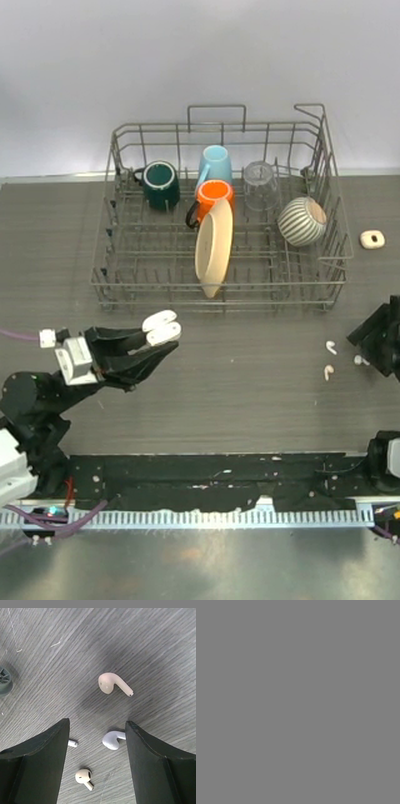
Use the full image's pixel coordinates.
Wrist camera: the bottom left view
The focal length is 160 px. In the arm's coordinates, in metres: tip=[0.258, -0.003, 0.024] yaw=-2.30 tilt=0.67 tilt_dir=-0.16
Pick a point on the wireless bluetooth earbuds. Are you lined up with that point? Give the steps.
Wireless bluetooth earbuds: at (112, 739)
Spot straight below the gripper: (101, 720)
Gap right in the image ≈ 0.013 m
Gap up in the image ≈ -0.015 m
Image right, in the arm's axes = (cos(yaw), sin(yaw)) = (cos(-2.30), sin(-2.30)) = (-0.666, -0.746)
Image up, in the arm's axes = (-sin(yaw), cos(yaw)) = (0.746, -0.666)
Move = gap right * image right + gap up * image up = 0.013 * (-0.666, -0.746) + (-0.015) * (0.746, -0.666) = (-0.020, 0.000) m
Goal = tip + move = (0.258, -0.003) + (-0.020, 0.000) = (0.238, -0.003) m
Distance to move = sqrt((-0.020)^2 + 0.000^2) = 0.02000 m
Lined up (within 0.02 m)? 0.02000 >= 0.02, so no
